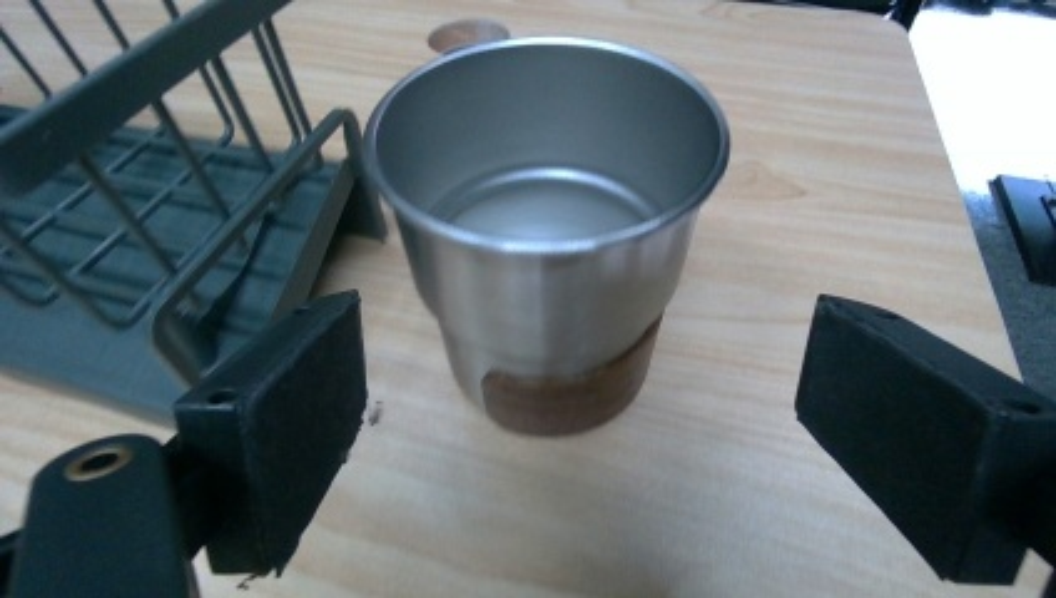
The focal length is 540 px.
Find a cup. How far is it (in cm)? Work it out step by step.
Position in the image: (549, 140)
Edges: (500, 42), (644, 373)
Span in pixels = sqrt((644 - 500)**2 + (373 - 42)**2) = 361 px
Actual span ~ 9.5 cm
Distance from the camera = focal length * actual span / span in pixels = 540 * 9.5 / 361 = 14.2 cm
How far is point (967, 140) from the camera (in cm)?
123.3
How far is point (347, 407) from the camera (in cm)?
8.3
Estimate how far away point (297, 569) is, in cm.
13.9
